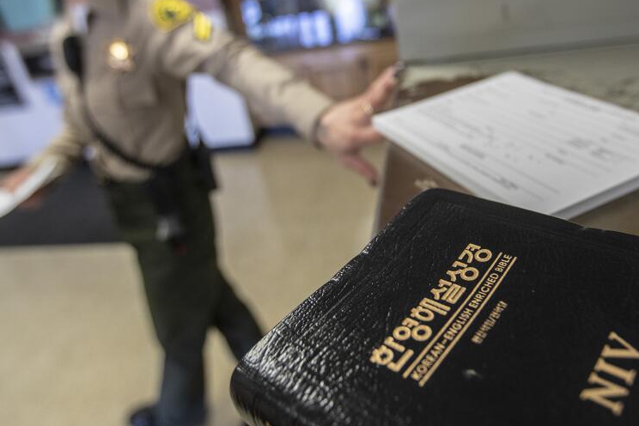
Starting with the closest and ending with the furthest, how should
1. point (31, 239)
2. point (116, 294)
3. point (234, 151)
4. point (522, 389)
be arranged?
point (522, 389), point (116, 294), point (31, 239), point (234, 151)

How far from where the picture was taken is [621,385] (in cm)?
21

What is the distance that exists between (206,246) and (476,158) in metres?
0.77

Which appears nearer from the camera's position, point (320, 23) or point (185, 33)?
point (185, 33)

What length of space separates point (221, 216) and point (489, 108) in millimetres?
1731

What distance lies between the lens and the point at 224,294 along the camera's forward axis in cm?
122

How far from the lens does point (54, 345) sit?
1662 millimetres

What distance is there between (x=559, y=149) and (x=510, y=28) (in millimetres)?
386

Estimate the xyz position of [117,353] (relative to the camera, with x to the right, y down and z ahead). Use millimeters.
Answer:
(-639, 442, 1580)

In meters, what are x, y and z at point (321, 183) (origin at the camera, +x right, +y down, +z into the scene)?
(0.01, -0.14, 2.26)

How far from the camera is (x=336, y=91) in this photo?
244cm

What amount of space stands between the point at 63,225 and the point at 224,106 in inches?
38.5

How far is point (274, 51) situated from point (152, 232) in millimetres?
1804

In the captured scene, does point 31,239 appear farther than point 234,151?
No

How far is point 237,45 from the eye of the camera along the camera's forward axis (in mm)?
853

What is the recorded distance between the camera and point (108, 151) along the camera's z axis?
3.26 ft

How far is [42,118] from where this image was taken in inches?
113

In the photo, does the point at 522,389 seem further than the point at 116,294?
No

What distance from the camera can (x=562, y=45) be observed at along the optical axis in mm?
756

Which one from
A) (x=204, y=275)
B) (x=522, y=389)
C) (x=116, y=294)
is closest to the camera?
(x=522, y=389)

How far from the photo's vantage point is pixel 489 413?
0.21 meters

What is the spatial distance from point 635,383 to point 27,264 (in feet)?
7.76

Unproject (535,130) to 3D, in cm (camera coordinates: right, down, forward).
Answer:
(23, -9, 50)
